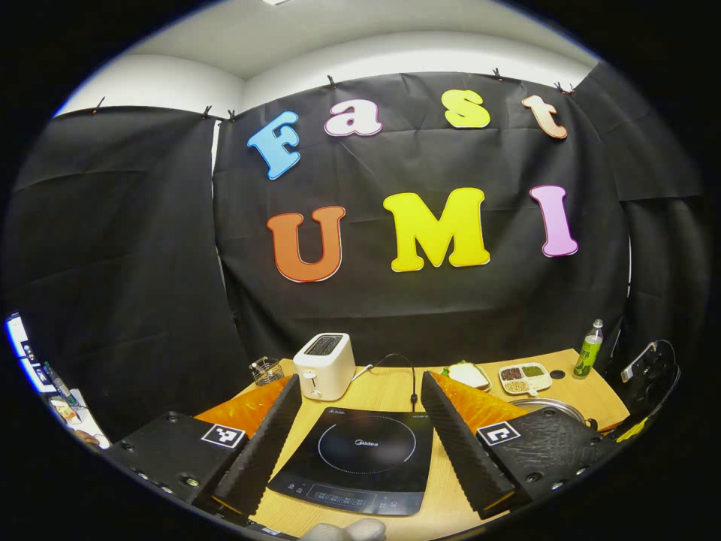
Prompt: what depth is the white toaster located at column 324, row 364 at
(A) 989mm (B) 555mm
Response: B

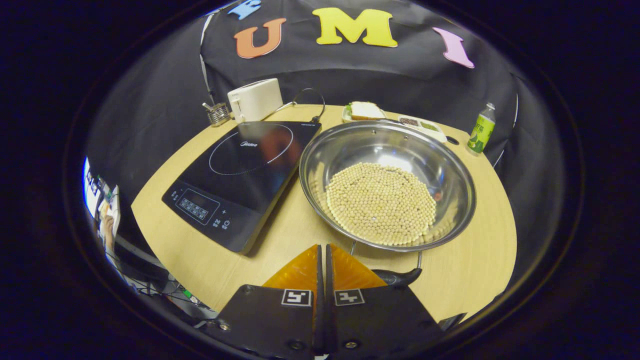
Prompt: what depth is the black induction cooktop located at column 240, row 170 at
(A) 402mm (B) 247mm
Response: B

